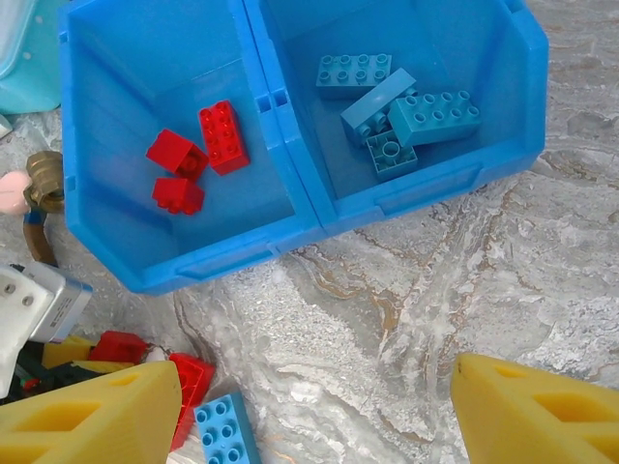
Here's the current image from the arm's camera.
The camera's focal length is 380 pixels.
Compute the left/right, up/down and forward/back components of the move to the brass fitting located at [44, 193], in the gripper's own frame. left: 25.6 centimetres; down: 4.7 centimetres; forward: 27.2 centimetres
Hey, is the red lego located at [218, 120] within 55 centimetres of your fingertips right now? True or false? true
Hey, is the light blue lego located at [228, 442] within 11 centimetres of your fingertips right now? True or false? false
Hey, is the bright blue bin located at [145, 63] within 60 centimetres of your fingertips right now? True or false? true
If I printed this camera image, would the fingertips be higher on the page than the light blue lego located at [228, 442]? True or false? true
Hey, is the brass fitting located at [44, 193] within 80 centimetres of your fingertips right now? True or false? true
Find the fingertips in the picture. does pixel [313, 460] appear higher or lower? lower
